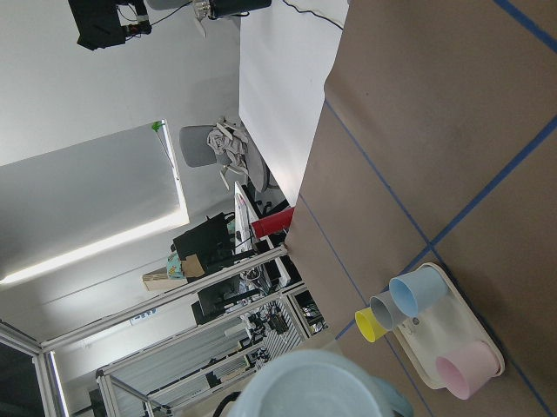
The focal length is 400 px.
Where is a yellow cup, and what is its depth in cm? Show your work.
Pixel: (372, 330)
Opposite edges: (358, 311), (379, 338)
Apparent size = √((379 − 358)² + (338 − 311)²) = 34 px
True size ≈ 7.7 cm
Depth = focal length × true size / apparent size = 400 × 7.7 / 34 = 90.6 cm
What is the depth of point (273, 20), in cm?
124.1
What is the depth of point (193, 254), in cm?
235.5
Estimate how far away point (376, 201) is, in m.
0.869
